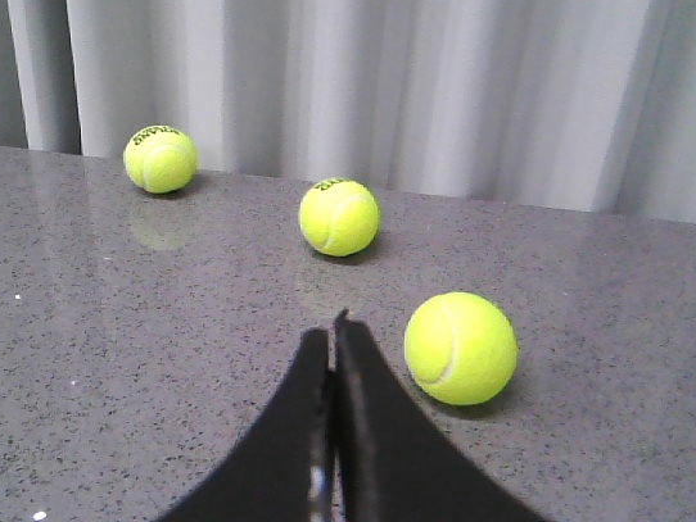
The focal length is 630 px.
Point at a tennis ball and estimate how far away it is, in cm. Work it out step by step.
Pixel: (459, 343)
Edges: (405, 348), (516, 348)
Apparent size = 516 − 405 = 111 px
Physical size ≈ 6.4 cm
Depth = focal length × physical size / apparent size = 630 × 6.4 / 111 = 36.3 cm
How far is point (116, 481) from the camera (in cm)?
32.0
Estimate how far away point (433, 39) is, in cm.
62.7
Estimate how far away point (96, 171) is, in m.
0.665
